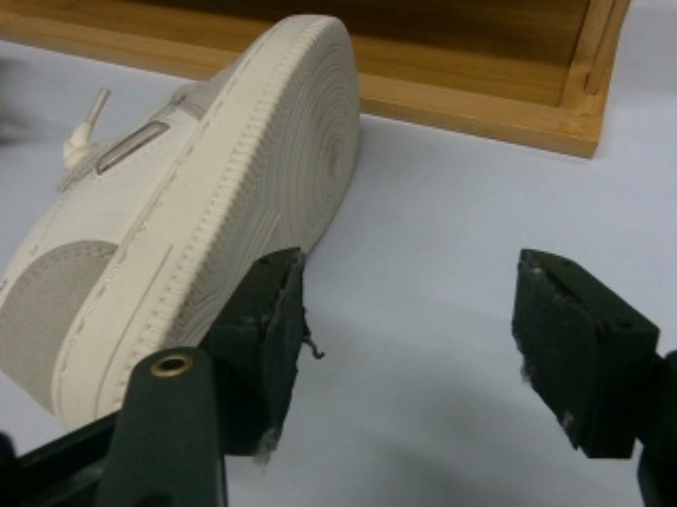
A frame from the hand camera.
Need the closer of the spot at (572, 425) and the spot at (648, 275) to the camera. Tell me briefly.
the spot at (572, 425)
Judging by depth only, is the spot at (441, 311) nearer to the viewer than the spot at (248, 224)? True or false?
False
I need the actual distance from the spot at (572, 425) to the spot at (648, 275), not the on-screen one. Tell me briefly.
About 4.5 inches, straight-line.
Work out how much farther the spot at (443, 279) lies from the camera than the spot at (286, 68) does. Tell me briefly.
About 1.3 inches.
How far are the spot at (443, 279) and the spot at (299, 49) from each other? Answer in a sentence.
I get 3.7 inches.
